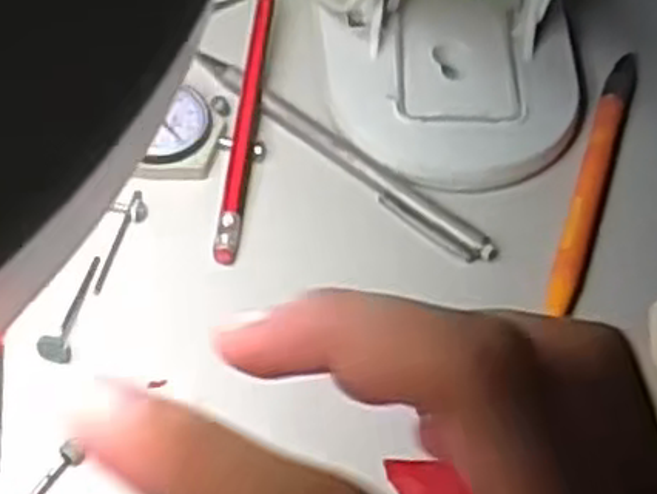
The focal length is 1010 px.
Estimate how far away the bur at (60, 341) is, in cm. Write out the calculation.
Edges: (95, 256), (62, 364)
Physical span: about 3.7 cm
Apparent span = sqrt((95 - 62)^2 + (364 - 256)^2) = 113 px
Distance from the camera = focal length * physical span / apparent span = 1010 * 3.7 / 113 = 33.1 cm
